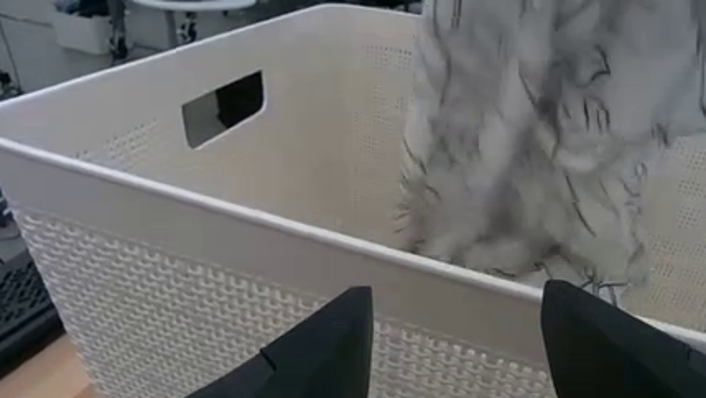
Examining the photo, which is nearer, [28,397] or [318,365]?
[318,365]

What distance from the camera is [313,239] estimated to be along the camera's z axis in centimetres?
14.6

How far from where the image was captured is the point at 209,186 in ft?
1.03

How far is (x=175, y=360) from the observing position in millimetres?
212

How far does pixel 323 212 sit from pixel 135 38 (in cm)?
352.2

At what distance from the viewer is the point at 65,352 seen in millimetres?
407

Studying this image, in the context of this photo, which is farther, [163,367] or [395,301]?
[163,367]

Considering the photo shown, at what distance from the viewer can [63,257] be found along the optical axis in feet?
0.66

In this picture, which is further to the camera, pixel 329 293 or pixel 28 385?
pixel 28 385

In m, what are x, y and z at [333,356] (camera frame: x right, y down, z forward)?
(-0.002, 0.021, 0.071)

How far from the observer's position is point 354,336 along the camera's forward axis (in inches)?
3.22

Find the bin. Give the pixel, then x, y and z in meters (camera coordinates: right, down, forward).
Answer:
(331, 333), at (-0.003, 0.020, 0.079)

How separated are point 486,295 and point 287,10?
2.88 metres

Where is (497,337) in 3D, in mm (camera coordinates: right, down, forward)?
(39, 37, 139)

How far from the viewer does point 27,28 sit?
3835 millimetres

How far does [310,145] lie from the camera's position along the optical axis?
40.7 cm

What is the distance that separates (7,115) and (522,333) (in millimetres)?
193

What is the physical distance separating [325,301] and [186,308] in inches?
2.26
